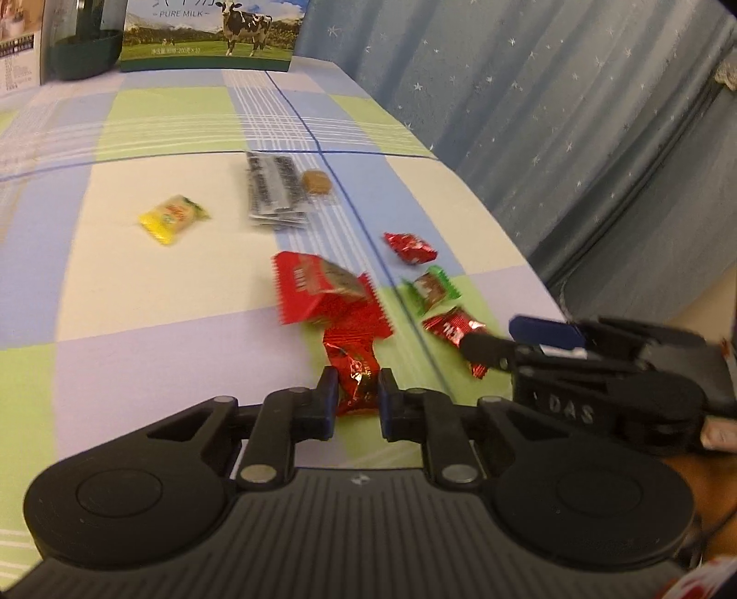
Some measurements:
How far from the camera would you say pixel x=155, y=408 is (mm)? 136 mm
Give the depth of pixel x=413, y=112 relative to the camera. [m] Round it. 0.75 m
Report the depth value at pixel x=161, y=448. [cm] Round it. 6 cm
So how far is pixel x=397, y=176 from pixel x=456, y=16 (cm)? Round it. 55 cm
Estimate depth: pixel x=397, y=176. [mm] 342 mm
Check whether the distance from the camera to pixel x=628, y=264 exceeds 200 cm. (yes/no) No
